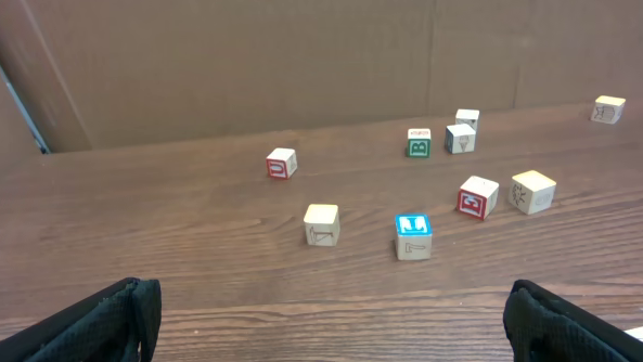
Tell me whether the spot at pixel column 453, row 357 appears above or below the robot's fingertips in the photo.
below
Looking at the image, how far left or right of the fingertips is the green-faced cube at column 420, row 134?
right: 0.136 m
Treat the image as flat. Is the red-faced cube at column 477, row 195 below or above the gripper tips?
above
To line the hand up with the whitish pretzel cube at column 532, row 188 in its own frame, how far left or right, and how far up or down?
right: 0.214 m / down: 0.094 m
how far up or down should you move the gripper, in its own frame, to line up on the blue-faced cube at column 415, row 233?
down: 0.112 m
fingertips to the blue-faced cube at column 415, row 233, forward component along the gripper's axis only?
approx. 0.186 m
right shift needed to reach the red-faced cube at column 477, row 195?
yes
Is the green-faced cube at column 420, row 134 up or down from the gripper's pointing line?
down
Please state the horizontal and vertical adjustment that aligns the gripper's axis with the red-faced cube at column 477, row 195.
right: 0.159 m / down: 0.101 m
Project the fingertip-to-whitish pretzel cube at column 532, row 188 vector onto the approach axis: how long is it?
approx. 0.238 m
